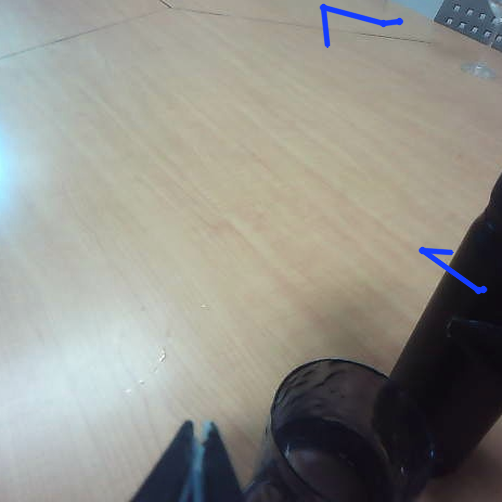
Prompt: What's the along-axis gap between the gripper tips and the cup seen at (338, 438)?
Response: 13.4 cm

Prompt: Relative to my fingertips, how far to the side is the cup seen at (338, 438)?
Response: right: 6.3 cm

